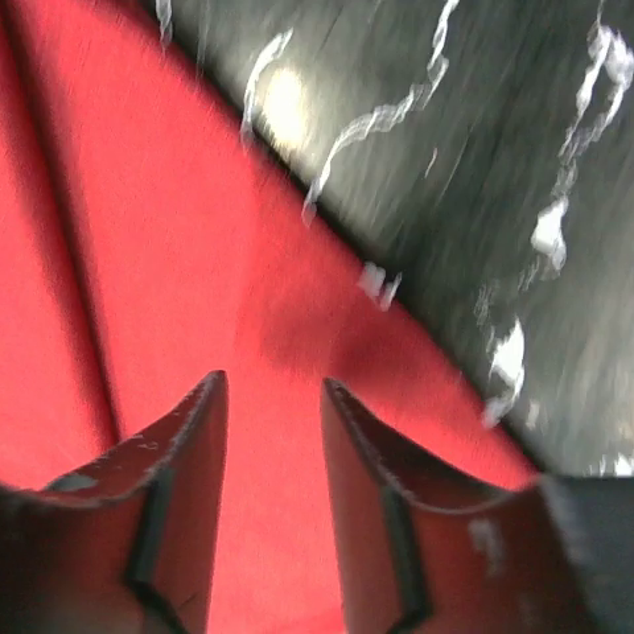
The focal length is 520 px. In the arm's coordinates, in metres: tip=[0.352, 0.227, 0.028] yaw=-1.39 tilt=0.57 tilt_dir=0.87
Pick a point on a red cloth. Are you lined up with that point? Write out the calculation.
Red cloth: at (50, 165)
Going straight down, the gripper lands at: (289, 362)
Offset right in the image: about -0.080 m
Offset up in the image: about 0.057 m
Image right, in the arm's axes = (cos(yaw), sin(yaw)) = (cos(-1.39), sin(-1.39)) = (0.180, -0.984)
Image up, in the arm's axes = (-sin(yaw), cos(yaw)) = (0.984, 0.180)
Move = offset right * image right + offset up * image up = -0.080 * (0.180, -0.984) + 0.057 * (0.984, 0.180) = (0.042, 0.089) m
Target = tip + move = (0.352, 0.227) + (0.042, 0.089) = (0.394, 0.316) m
Length of the move = sqrt(0.042^2 + 0.089^2) = 0.098 m
Lined up (within 0.02 m)? 0.098 >= 0.02, so no
